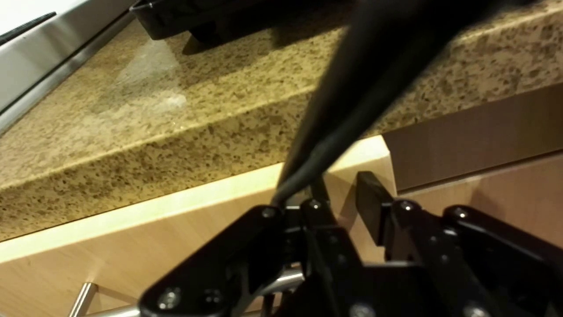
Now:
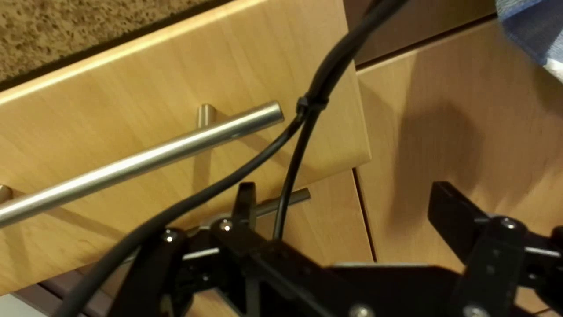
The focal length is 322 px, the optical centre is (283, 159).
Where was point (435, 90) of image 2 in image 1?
[497, 208]
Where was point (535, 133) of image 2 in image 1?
out of view
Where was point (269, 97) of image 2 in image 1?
hidden
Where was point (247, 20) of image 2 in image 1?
hidden
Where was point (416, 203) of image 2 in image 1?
hidden
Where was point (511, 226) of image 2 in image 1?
on the gripper
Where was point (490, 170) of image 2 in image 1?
hidden
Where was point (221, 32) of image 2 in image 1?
hidden
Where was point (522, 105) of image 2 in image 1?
out of view
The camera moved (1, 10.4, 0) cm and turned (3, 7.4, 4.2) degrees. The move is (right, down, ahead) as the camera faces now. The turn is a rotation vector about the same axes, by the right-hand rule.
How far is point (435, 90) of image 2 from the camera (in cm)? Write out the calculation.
Match in image 1: (497, 208)
Lens distortion: small
With the camera's turn undone = (497, 208) rotated by (-3, -7.4, -4.2) degrees = (446, 208)
Shift in y = 208 - 90 = 118 px
Pixels from centre = 208 - 159 = 49 px
Depth = (focal length · move down - pixels from centre · move ahead) / shift = (322 · 10.4 - 49 · 0) / 118 = (3348.8 - 0) / 118 = 3348.8 / 118 = 28.4 cm
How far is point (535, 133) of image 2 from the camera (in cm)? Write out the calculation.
Match in image 1: out of view, so can't triangulate
Depth by eye ≈ 34.1 cm
